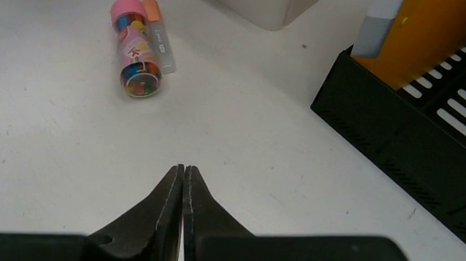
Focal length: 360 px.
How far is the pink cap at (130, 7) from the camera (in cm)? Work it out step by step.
True span ≈ 3.8 cm
Edges: (110, 11), (143, 5)
Apparent span = √((143 − 110)² + (11 − 5)²) = 34 px
Depth = focal length × true span ÷ apparent span = 360 × 3.8 ÷ 34 = 40.2 cm
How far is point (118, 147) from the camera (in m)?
0.365
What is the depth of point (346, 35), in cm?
46.8
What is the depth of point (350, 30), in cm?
47.3
